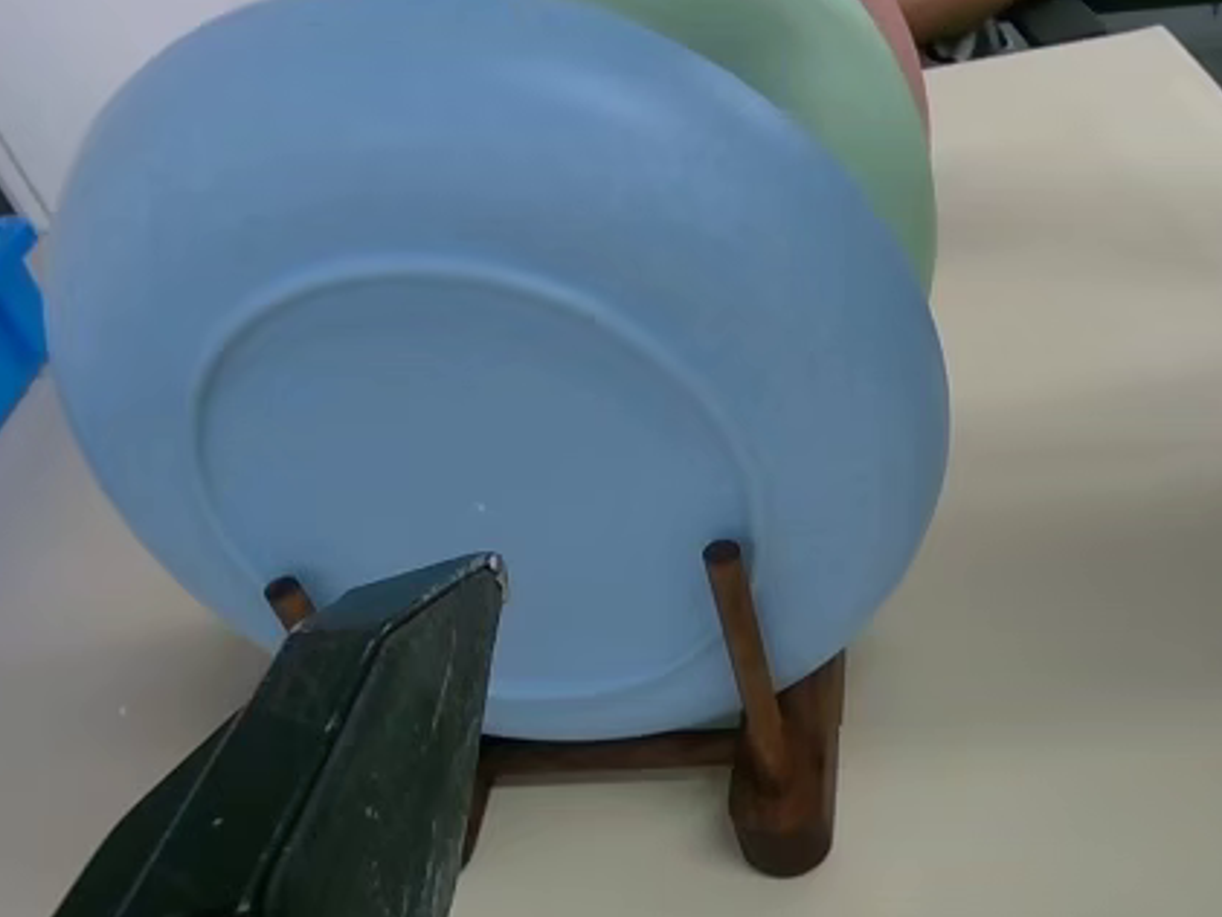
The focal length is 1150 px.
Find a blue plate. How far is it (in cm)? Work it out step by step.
Location: (489, 364)
Opposite edges: (68, 186), (930, 518)
Size in the image = sqrt((930 - 68)^2 + (518 - 186)^2) = 924 px
Physical size: about 17.4 cm
Distance = focal length * physical size / size in the image = 1150 * 17.4 / 924 = 21.7 cm
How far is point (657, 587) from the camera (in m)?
0.244
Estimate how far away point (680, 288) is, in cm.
19.6
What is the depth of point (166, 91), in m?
0.191
